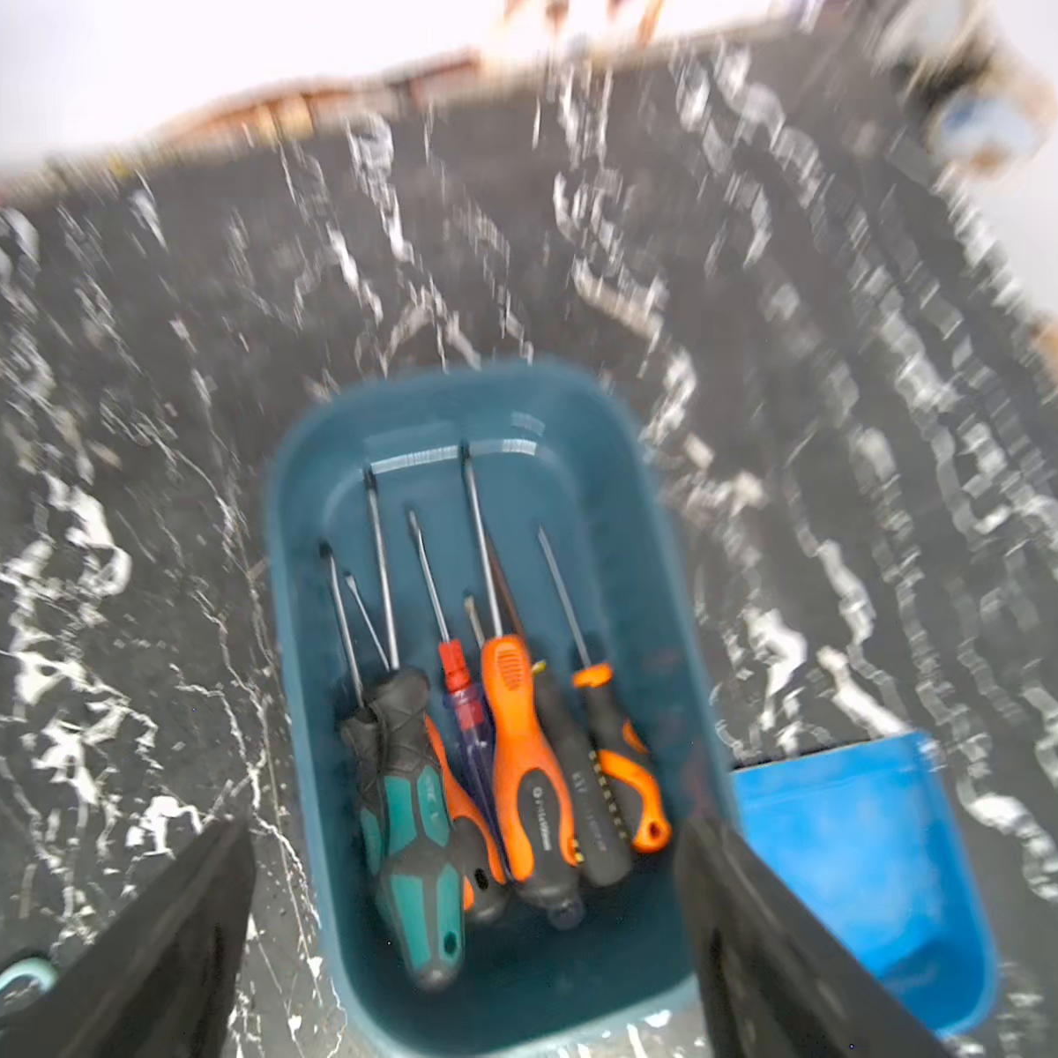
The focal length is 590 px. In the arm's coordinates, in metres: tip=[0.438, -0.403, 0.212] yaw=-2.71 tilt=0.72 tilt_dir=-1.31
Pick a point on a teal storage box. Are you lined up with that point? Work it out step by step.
Teal storage box: at (545, 986)
Where the gripper would land if lowered straight down: (417, 742)
Offset right in the image ≈ 0.055 m
Offset up in the image ≈ -0.093 m
Image right, in the arm's axes = (cos(yaw), sin(yaw)) = (cos(-2.71), sin(-2.71)) = (-0.908, -0.418)
Image up, in the arm's axes = (-sin(yaw), cos(yaw)) = (0.418, -0.908)
Move = offset right · image right + offset up · image up = 0.055 · (-0.908, -0.418) + (-0.093) · (0.418, -0.908) = (-0.089, 0.061) m
New position = tip + move = (0.438, -0.403) + (-0.089, 0.061) = (0.349, -0.342) m
Length of the move = √((-0.089)² + 0.061²) = 0.108 m
Lined up (within 0.02 m)? 0.108 ≥ 0.02, so no
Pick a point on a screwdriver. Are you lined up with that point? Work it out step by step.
Screwdriver: at (622, 751)
Where the gripper would land if lowered straight down: (417, 742)
Offset right in the image ≈ 0.096 m
Offset up in the image ≈ -0.007 m
Image right, in the arm's axes = (cos(yaw), sin(yaw)) = (cos(-2.71), sin(-2.71)) = (-0.908, -0.418)
Image up, in the arm's axes = (-sin(yaw), cos(yaw)) = (0.418, -0.908)
Move = offset right · image right + offset up · image up = 0.096 · (-0.908, -0.418) + (-0.007) · (0.418, -0.908) = (-0.090, -0.034) m
New position = tip + move = (0.438, -0.403) + (-0.090, -0.034) = (0.348, -0.437) m
Length of the move = √((-0.090)² + (-0.034)²) = 0.096 m
Lined up (within 0.02 m)? 0.096 ≥ 0.02, so no
